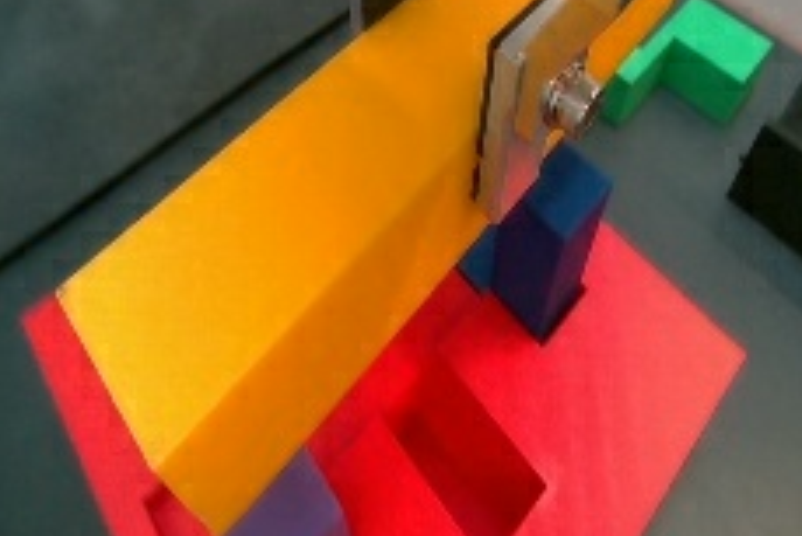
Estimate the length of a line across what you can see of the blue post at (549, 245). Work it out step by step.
Physical span: about 6.2 cm
Opposite edges: (504, 306), (600, 177)
Span in the image = sqrt((600 - 504)^2 + (306 - 177)^2) = 161 px
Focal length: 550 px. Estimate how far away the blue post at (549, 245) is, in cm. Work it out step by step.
Distance from the camera = focal length * physical span / span in the image = 550 * 6.2 / 161 = 21.2 cm
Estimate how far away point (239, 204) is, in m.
0.11
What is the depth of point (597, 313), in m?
0.25
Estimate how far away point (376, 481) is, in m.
0.21
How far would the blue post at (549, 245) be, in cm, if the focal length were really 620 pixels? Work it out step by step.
Distance from the camera = focal length * physical span / span in the image = 620 * 6.2 / 161 = 23.9 cm
